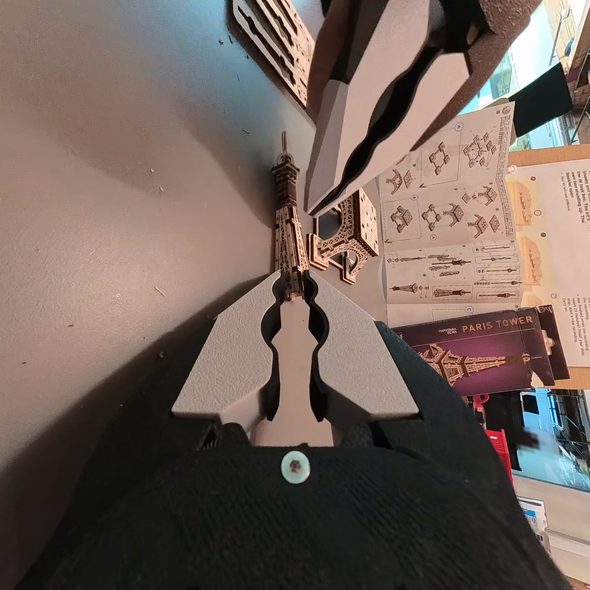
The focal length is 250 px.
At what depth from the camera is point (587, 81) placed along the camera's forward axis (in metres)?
4.769

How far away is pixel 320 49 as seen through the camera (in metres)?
0.122

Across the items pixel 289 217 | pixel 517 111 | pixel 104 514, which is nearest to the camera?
pixel 104 514

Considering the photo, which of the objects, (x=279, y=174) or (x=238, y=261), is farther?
(x=279, y=174)

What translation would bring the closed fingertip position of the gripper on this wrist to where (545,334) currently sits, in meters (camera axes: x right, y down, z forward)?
(0.312, 0.064, 0.156)

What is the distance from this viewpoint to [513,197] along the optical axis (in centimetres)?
36.2

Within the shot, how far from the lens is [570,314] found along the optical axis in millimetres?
328

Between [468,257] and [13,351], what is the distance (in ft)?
1.353

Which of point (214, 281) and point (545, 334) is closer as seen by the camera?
point (214, 281)

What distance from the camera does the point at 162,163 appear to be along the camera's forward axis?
0.355 ft

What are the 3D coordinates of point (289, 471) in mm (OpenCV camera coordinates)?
(-1, 37, 52)

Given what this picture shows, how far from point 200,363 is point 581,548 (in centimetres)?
898.4

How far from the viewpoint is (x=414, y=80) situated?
0.120 meters

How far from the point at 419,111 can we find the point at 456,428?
14.7 cm

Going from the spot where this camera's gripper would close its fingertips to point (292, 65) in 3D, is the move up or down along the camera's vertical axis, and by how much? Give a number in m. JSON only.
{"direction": "up", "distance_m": 0.180}

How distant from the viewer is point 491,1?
0.105 meters

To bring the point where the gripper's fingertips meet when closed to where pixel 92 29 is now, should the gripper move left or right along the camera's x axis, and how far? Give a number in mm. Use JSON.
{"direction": "left", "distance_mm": 75}

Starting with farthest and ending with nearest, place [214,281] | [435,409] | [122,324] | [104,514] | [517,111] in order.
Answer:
[517,111]
[214,281]
[122,324]
[435,409]
[104,514]

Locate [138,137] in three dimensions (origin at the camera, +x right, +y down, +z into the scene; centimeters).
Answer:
(-6.4, -6.4, 10.1)

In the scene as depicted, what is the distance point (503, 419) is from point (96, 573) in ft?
9.628

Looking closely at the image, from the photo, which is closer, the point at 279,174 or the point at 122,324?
the point at 122,324

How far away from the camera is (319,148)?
13.0 cm

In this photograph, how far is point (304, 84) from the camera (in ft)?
0.725

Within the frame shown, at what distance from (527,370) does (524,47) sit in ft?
24.621

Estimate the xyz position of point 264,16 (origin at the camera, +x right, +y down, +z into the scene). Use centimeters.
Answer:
(-2.2, -20.6, 18.3)

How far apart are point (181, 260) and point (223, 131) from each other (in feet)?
0.271

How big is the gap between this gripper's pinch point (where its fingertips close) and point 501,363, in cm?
30.6
